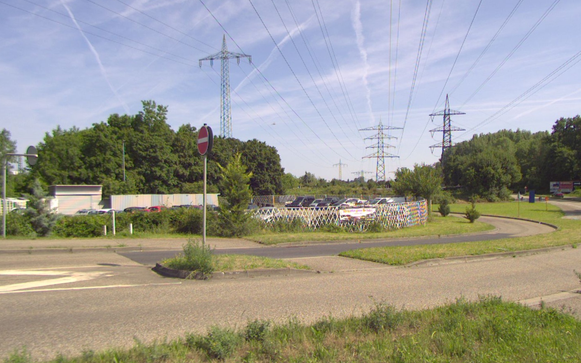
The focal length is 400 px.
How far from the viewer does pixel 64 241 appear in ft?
41.9

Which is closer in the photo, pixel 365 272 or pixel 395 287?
pixel 395 287

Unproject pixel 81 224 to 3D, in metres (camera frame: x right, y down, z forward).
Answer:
(-9.95, 1.98, 19.39)

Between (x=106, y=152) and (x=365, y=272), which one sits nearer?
(x=365, y=272)

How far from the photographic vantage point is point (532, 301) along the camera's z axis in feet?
20.5

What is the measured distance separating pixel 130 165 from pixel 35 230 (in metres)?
63.8

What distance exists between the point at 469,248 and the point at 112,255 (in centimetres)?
1118

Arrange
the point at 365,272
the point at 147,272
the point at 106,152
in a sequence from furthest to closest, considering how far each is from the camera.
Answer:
the point at 106,152 > the point at 365,272 > the point at 147,272

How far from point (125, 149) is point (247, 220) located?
64.2 metres

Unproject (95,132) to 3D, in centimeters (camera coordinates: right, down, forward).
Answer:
(-3477, -831, 7369)

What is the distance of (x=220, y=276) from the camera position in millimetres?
7899

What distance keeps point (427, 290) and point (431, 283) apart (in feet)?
2.38

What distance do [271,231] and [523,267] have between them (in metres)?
12.2

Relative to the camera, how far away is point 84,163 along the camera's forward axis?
72711 mm

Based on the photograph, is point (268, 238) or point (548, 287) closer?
point (548, 287)

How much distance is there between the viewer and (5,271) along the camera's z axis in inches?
301

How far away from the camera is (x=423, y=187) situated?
34.9 meters

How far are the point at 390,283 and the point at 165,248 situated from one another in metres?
8.12

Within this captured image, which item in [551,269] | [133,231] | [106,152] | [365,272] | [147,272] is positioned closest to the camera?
[147,272]

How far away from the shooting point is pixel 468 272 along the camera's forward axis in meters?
9.30

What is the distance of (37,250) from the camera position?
1159cm

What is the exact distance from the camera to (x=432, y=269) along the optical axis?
386 inches

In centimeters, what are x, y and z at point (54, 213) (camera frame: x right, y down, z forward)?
(-913, 123, 1581)
